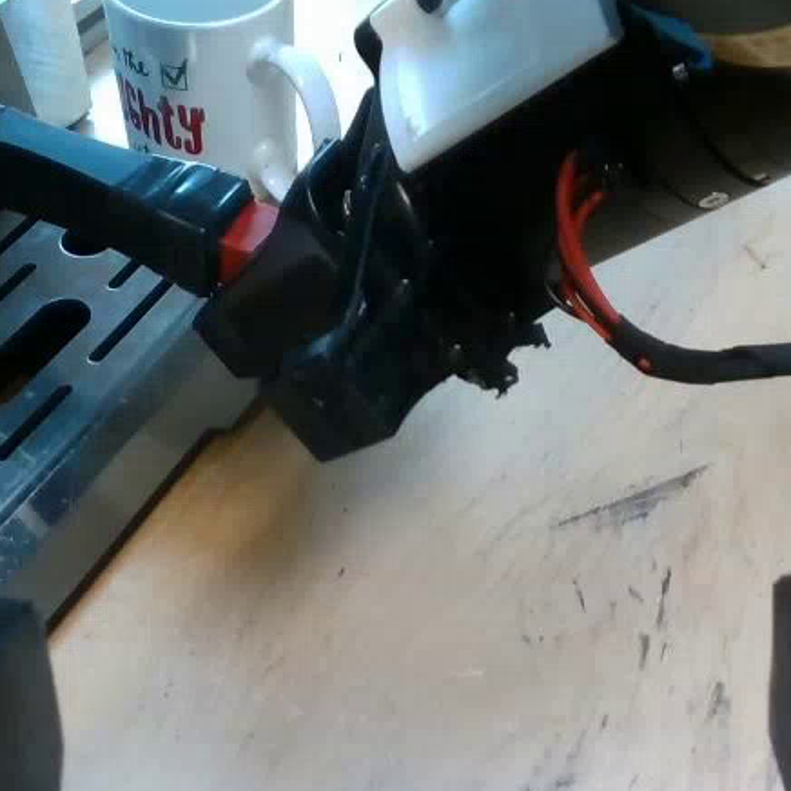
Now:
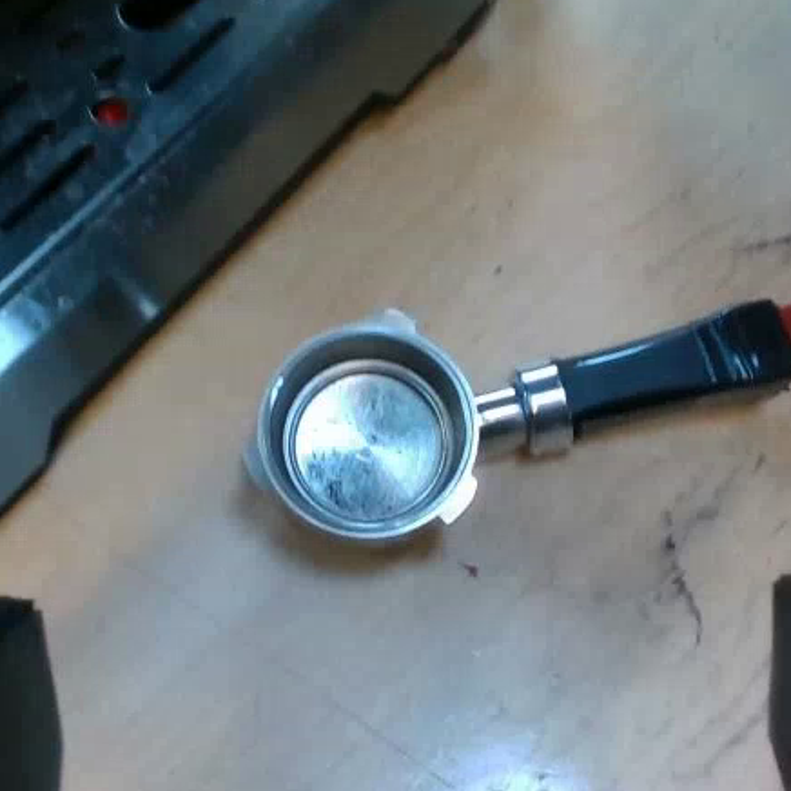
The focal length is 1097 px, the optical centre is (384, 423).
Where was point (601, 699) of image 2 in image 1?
out of view
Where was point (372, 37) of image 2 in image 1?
[199, 383]
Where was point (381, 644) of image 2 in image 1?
out of view
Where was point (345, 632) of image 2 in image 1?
out of view
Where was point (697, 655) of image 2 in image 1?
out of view
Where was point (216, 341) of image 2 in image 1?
[76, 681]
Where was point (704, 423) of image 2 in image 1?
[549, 692]
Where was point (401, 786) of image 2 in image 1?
out of view
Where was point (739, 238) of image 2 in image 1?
[553, 514]
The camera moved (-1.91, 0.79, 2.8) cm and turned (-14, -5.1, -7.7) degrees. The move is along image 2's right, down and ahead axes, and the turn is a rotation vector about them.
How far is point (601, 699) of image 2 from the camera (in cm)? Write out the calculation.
Match in image 1: out of view, so can't triangulate
Estimated depth ≈ 30.7 cm
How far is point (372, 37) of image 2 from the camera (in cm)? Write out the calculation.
Match in image 1: (199, 383)
Lens distortion: small
Corrected for the turn = (199, 383) rotated by (14, 5.1, 7.7) degrees = (318, 90)
Shift in x = 318 − 372 = -54 px
Pixels from centre = 318 − 384 = -66 px
Depth = (focal length × move right − pixels from centre × move ahead) / shift = (1097 × (-1.91) − (-66) × 2.8) / (-54) = (-2095.27 − (-184.8)) / (-54) = -1910.47 / (-54) = 35.4 cm
